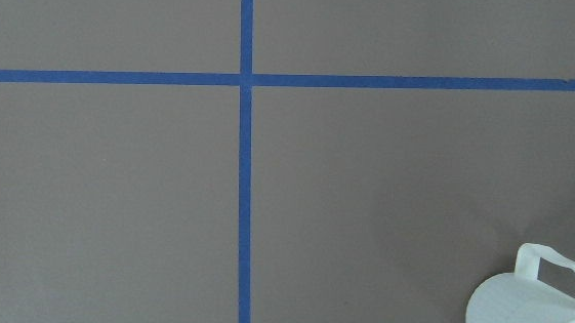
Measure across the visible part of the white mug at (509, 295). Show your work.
Actual span ≈ 6.9 cm
Edges: (473, 295), (566, 295)
Apparent span = 566 − 473 = 93 px
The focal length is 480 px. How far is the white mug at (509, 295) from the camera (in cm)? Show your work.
Depth = focal length × actual span / apparent span = 480 × 6.9 / 93 = 35.6 cm
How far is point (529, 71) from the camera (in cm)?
39.4
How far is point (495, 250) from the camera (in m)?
0.392
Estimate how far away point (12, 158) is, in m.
0.389
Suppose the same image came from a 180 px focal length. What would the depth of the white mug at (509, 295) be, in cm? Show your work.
Depth = focal length × actual span / apparent span = 180 × 6.9 / 93 = 13.4 cm
